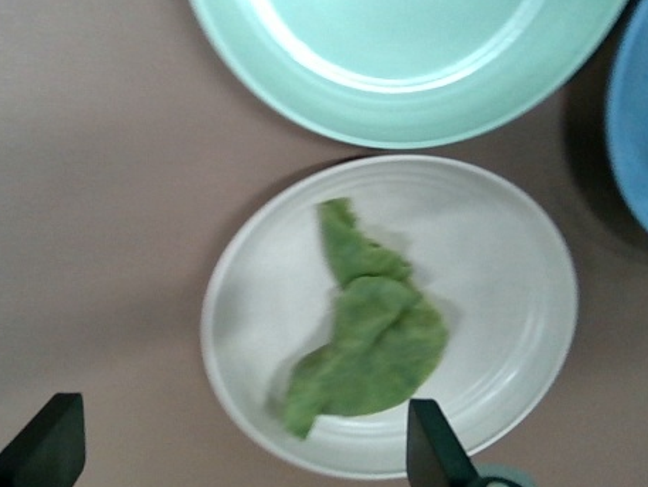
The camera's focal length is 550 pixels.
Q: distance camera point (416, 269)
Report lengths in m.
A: 0.307 m
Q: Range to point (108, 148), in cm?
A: 26.9 cm
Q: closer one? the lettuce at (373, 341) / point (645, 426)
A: the lettuce at (373, 341)
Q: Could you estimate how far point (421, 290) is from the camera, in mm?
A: 311 mm
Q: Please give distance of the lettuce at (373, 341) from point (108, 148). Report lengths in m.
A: 0.173 m
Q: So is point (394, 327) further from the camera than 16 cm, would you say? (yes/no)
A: yes
